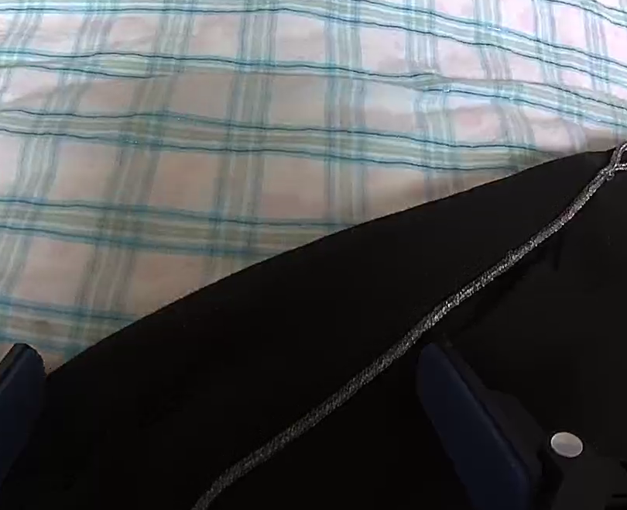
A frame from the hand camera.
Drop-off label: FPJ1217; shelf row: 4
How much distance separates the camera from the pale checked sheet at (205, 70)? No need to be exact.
154 millimetres
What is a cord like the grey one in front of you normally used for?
A cord like that is normally used for tying or tightening something.
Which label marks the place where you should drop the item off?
FPJ1217
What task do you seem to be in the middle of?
I seem to be handling a piece of black fabric that is lying on a bed or other cloth-covered surface.
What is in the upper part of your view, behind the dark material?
A pale checked cloth
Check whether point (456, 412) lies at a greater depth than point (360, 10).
No
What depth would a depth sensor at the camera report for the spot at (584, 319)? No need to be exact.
124 millimetres
